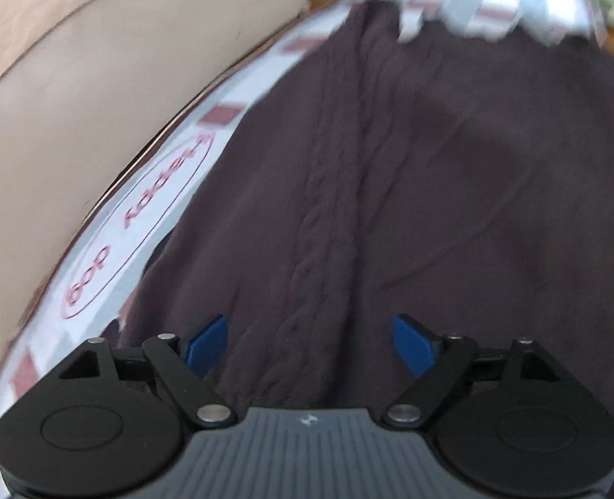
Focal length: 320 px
[request] Pixel [275, 420] — depth? I need it in millimetres. Tell me briefly.
[reply] The z-distance from the camera to pixel [275, 420] is 61 millimeters.
[request] Pixel [193, 396] — depth? I need it in millimetres. Tell me briefly.
[reply] The z-distance from the camera to pixel [193, 396] is 68 millimeters.
[request] Pixel [127, 128] — depth? I need it in millimetres. Tell me briefly.
[reply] The z-distance from the camera to pixel [127, 128] is 386 millimeters.
[request] Pixel [132, 280] — depth? I need it in millimetres. Tell me briefly.
[reply] The z-distance from the camera to pixel [132, 280] is 270 millimeters.
[request] Pixel [155, 486] — depth? I need it in millimetres. Tell me briefly.
[reply] The z-distance from the camera to pixel [155, 486] is 40 millimeters.
[request] Pixel [292, 50] — depth? I need it in millimetres. Tell me briefly.
[reply] The z-distance from the camera to pixel [292, 50] is 461 millimeters.
[request] Need depth of pixel [435, 496] from the camera. I need it in millimetres. Tell me briefly.
[reply] The distance from the camera to pixel [435, 496] is 39 millimeters.
